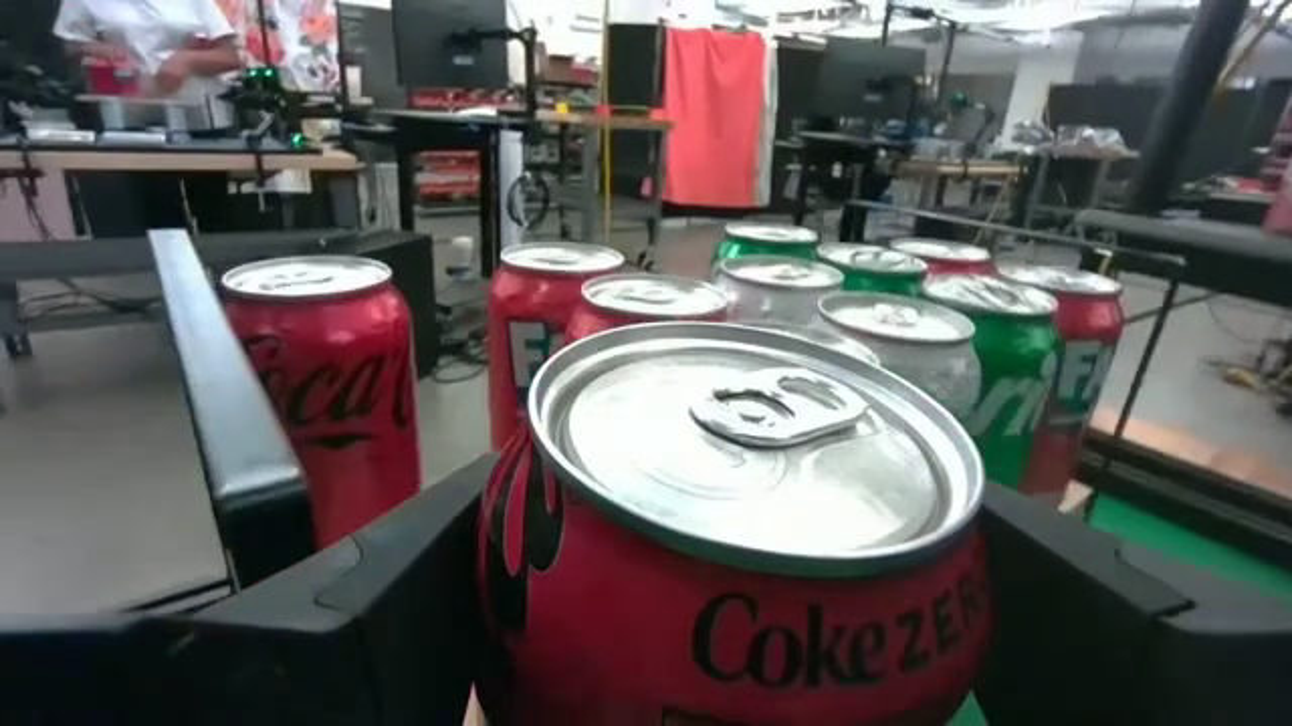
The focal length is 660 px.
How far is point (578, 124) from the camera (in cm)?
375.1
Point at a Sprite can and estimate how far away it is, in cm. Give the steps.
Position in the image: (881, 271)
Opposite edges: (831, 266), (925, 273)
Size in the image = sqrt((925 - 831)^2 + (273 - 266)^2) = 94 px
Physical size ≈ 4.3 cm
Distance = focal length * physical size / size in the image = 660 * 4.3 / 94 = 30.2 cm
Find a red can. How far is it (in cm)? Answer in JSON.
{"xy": [315, 309], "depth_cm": 21.0}
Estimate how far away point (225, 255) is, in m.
2.235
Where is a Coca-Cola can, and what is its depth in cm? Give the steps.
Position in the image: (630, 299)
Opposite edges: (574, 310), (720, 289)
Size in the image = sqrt((720 - 574)^2 + (310 - 289)^2) = 148 px
Physical size ≈ 5.6 cm
Distance = focal length * physical size / size in the image = 660 * 5.6 / 148 = 25.0 cm
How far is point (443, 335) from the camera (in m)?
3.023
